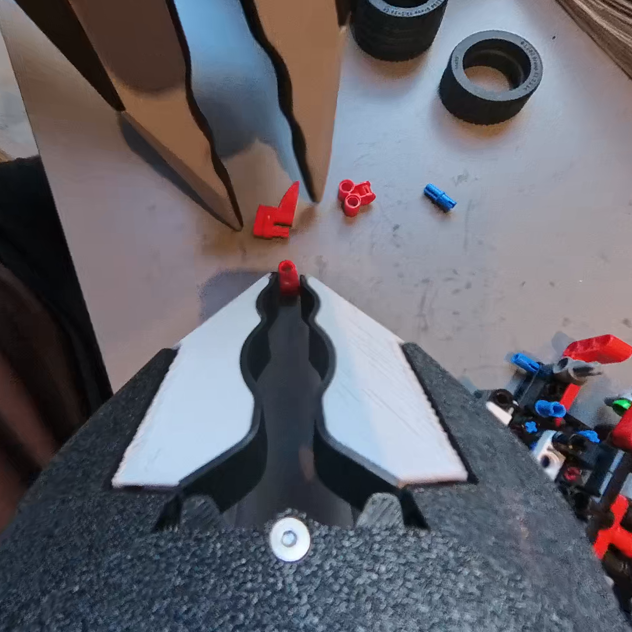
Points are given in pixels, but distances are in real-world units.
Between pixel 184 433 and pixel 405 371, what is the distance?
0.054 metres

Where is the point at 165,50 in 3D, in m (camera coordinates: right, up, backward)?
(-0.045, 0.079, -0.102)

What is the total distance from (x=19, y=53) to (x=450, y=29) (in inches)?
9.35

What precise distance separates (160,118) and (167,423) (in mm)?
99

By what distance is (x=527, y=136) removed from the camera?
179 mm

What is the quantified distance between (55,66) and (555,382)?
28.7 cm

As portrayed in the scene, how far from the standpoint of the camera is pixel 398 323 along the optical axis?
0.156 metres

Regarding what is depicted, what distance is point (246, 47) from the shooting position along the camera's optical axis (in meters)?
0.189

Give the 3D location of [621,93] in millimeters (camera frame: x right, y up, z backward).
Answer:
(150, 110, -185)

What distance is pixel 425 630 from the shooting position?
1.74 inches

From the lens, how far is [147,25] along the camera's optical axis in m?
0.097

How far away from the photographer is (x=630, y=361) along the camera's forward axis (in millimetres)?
155

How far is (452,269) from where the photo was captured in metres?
0.163

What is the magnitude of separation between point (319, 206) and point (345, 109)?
0.184ft

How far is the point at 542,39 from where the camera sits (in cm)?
19.2

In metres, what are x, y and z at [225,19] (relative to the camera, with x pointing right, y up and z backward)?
(-0.051, 0.165, -0.193)

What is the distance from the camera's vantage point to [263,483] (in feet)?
0.459

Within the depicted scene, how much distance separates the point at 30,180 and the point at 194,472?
352 millimetres
